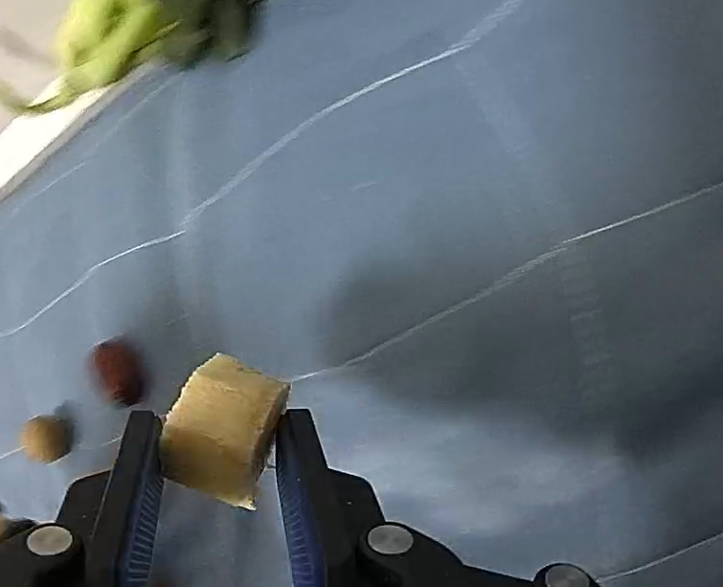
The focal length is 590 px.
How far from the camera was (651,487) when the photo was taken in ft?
0.375

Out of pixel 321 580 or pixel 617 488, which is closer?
pixel 321 580

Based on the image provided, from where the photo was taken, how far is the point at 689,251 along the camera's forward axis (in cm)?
11.7

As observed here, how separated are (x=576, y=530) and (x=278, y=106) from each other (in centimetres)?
16.0

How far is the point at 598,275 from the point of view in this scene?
0.423ft

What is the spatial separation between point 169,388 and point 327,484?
12.8cm

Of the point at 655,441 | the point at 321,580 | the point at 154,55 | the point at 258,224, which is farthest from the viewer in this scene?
the point at 154,55

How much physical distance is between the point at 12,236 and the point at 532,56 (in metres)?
0.292

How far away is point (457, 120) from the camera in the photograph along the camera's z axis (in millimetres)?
155

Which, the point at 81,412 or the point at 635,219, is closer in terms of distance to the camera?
the point at 635,219

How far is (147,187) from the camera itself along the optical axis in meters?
0.233

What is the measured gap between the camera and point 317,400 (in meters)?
0.170

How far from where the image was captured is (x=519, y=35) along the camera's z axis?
14.5cm

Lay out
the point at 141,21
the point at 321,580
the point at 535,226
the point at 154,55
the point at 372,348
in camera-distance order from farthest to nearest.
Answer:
1. the point at 154,55
2. the point at 141,21
3. the point at 372,348
4. the point at 535,226
5. the point at 321,580

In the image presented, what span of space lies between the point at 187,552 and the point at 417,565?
144 millimetres

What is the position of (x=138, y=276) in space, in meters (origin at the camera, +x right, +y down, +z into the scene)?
(-0.090, -0.007, 0.227)

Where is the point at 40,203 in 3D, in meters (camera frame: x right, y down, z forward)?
(-0.173, -0.050, 0.283)

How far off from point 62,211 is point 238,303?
0.141m

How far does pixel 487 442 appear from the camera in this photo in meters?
0.139

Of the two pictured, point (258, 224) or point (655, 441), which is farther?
point (258, 224)

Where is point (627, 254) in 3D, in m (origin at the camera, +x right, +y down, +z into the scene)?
(0.062, -0.008, 0.125)

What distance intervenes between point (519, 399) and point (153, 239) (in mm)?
158

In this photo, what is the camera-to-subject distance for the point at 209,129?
0.217m
